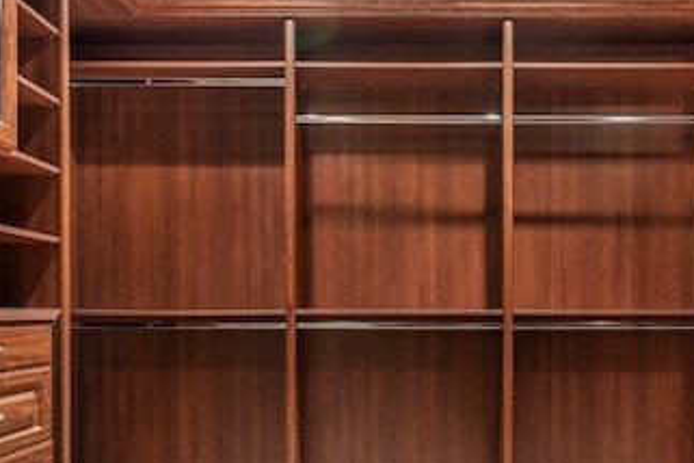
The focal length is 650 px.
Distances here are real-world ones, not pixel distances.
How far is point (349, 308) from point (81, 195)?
4.54ft

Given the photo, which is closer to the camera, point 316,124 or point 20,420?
point 20,420

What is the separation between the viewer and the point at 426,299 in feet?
10.2

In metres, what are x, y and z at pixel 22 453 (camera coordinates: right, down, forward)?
(-0.89, 0.62, 1.83)

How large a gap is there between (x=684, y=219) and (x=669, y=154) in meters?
0.32

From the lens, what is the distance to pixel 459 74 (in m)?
2.98

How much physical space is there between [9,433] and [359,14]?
6.81ft

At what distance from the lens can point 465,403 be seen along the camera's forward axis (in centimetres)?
300

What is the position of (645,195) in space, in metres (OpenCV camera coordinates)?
(1.44, -0.17, 3.03)

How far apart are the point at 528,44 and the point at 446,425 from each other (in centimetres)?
184

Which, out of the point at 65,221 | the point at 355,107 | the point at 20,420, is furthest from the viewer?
the point at 355,107

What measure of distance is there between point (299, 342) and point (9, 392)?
143cm

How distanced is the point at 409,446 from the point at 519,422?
54 cm

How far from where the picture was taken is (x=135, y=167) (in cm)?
327

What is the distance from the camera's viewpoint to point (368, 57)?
3.22 metres

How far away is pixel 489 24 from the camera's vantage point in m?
2.93

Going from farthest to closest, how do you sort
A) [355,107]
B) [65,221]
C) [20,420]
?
[355,107]
[65,221]
[20,420]

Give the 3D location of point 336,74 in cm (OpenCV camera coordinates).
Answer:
(-3, -68, 303)

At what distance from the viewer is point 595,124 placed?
300 cm

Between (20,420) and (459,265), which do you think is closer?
(20,420)

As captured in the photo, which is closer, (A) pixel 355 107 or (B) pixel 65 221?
(B) pixel 65 221

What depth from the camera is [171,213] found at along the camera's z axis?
3238 mm

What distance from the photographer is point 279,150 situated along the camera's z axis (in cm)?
322
